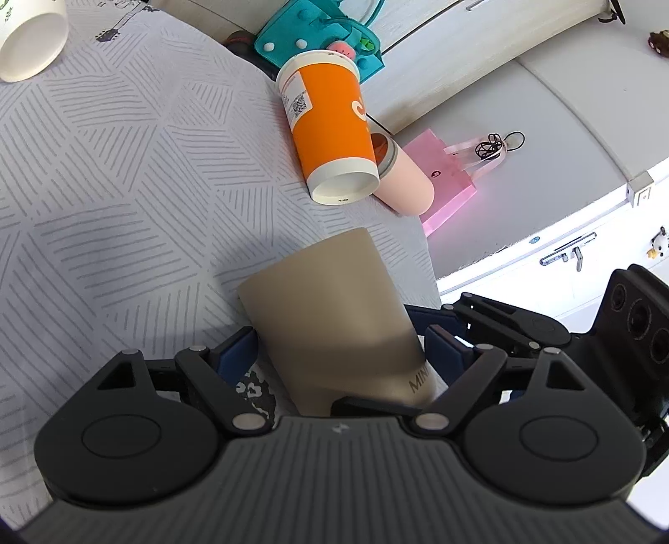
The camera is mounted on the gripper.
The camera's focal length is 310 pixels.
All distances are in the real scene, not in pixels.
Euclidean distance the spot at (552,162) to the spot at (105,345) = 41.0 inches
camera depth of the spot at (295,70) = 9.7 inches
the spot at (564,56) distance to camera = 29.5 inches
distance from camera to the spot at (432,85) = 39.7 inches
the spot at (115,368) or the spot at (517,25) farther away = the spot at (517,25)
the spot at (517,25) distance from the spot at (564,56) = 8.9 inches
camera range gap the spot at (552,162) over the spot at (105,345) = 25.5 inches
